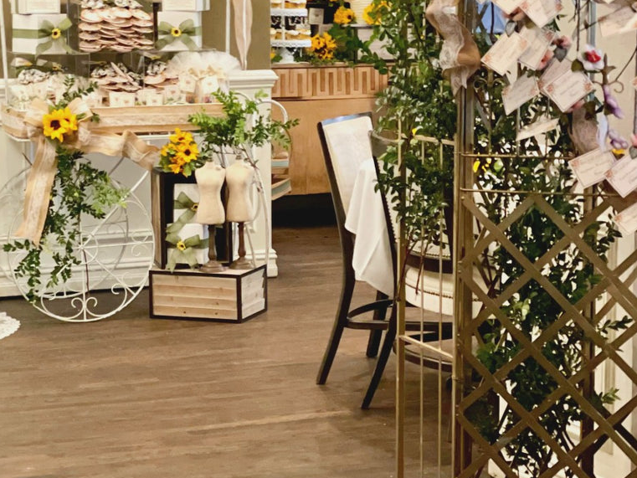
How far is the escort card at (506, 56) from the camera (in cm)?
315.0
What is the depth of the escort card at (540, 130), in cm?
324.6
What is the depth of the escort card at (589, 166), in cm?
322.3
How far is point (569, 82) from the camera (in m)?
3.191
